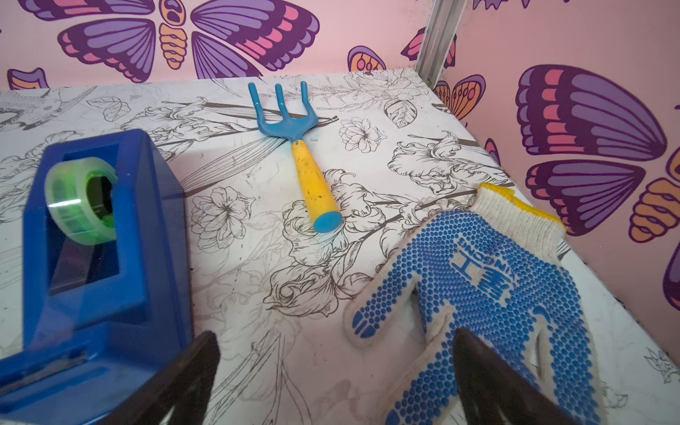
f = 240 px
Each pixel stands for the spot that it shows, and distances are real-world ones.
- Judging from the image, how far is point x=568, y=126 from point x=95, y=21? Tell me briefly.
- Approximately 571 millimetres.
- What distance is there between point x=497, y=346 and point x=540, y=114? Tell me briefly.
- Roughly 251 millimetres in a straight line.
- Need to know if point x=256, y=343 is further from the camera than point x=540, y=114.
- no
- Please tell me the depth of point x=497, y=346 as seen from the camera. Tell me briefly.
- Roughly 153 millimetres.
